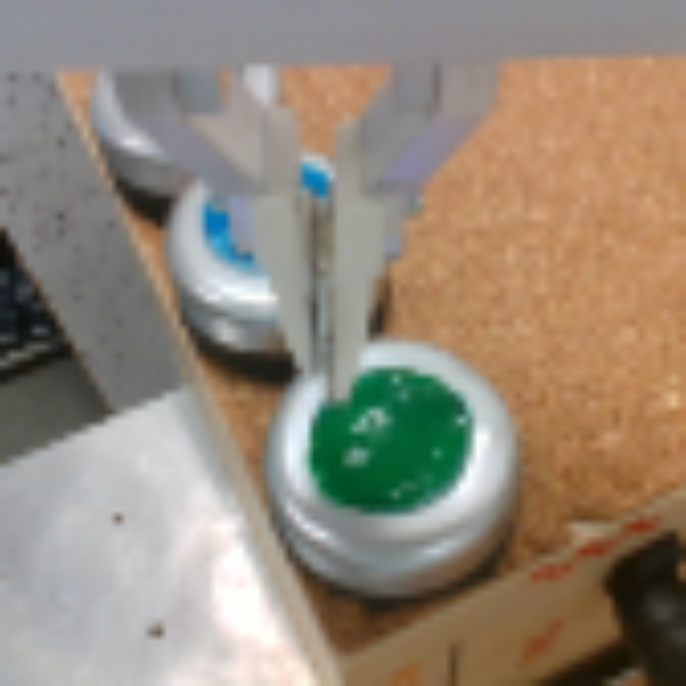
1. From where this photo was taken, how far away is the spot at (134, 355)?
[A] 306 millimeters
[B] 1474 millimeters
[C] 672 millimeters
[B]
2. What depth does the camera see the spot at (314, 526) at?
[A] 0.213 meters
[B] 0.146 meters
[A]
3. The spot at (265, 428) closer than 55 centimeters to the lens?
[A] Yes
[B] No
[A]
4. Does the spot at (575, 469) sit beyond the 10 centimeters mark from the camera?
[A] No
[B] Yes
[B]
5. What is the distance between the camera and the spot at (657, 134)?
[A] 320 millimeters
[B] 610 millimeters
[A]
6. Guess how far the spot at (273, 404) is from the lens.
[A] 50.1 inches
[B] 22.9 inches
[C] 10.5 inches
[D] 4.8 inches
[C]
